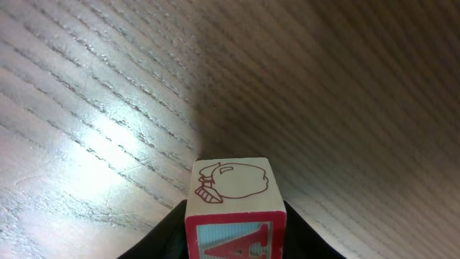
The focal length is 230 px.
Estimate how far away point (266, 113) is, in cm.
8.7
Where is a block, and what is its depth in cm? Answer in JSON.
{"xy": [235, 211], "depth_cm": 6.8}
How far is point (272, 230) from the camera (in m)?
0.07
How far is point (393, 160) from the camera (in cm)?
10.0
